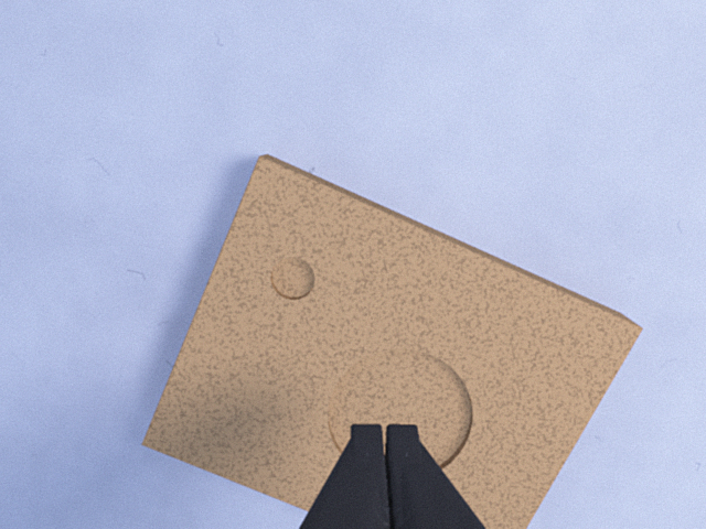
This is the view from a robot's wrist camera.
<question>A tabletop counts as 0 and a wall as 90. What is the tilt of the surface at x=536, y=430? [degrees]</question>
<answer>About 0 deg.</answer>
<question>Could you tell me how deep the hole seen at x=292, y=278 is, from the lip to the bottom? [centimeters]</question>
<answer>About 0.3 cm.</answer>
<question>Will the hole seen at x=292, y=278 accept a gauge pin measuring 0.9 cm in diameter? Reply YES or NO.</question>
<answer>YES.</answer>
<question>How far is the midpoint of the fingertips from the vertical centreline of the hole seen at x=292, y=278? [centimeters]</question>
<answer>About 4.2 cm.</answer>
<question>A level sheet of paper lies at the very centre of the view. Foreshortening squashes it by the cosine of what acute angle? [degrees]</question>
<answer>About 13 deg.</answer>
